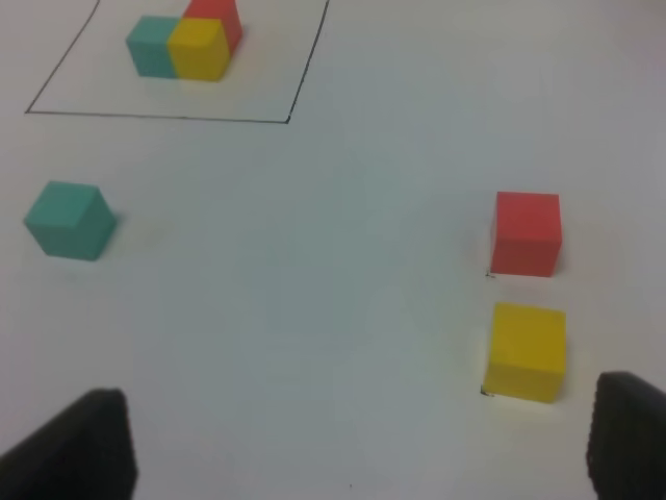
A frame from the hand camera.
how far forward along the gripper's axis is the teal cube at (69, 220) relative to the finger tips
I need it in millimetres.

~325 mm

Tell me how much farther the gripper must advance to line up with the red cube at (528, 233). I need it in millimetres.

~275 mm

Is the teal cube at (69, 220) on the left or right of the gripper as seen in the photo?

Left

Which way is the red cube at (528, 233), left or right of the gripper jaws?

Right

